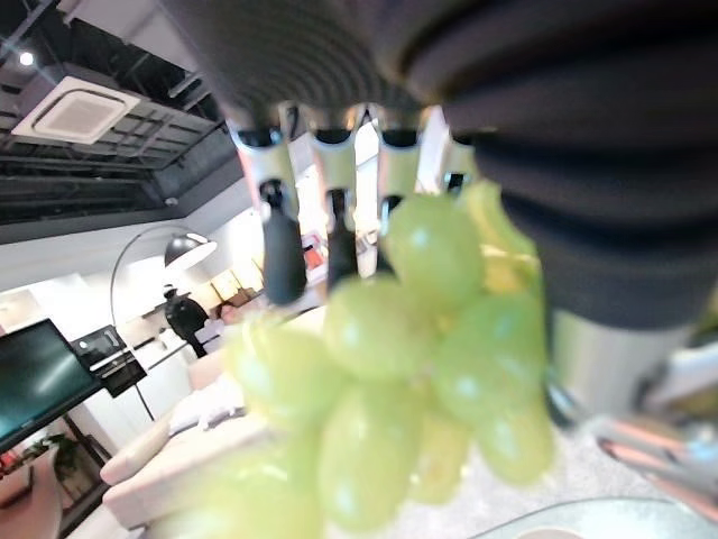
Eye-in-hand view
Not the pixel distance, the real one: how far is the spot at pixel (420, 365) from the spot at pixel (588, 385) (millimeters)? The distance separating the spot at pixel (420, 365) and the spot at pixel (588, 385) is roughly 36 mm.
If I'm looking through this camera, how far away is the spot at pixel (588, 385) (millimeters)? The spot at pixel (588, 385) sits 74 mm from the camera.
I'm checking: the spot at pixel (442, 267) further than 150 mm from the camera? No
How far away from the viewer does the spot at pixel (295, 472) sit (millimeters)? The spot at pixel (295, 472) lies at roughly 88 mm from the camera.
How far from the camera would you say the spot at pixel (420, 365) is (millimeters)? By my estimate, the spot at pixel (420, 365) is 86 mm from the camera.
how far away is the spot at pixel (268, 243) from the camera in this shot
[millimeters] The estimated depth of the spot at pixel (268, 243) from the camera is 108 mm.
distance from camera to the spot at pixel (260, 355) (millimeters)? The distance between the camera and the spot at pixel (260, 355) comes out to 91 mm.
